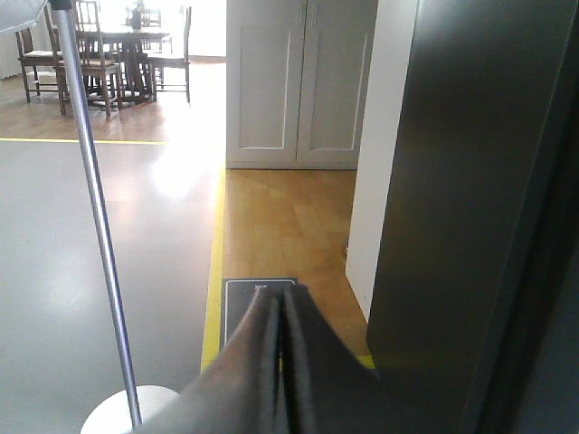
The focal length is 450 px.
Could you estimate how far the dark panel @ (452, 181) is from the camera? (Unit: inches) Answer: The dark panel @ (452, 181) sits about 35.4 in away.
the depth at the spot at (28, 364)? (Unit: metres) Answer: Somewhere near 1.392 m.
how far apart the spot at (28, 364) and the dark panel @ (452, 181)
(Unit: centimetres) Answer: Around 134.4 cm.
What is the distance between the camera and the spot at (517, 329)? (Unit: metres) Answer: It's about 0.330 m away.
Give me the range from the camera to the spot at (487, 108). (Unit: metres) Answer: The spot at (487, 108) sits about 0.786 m away.
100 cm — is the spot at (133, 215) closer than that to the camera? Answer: no
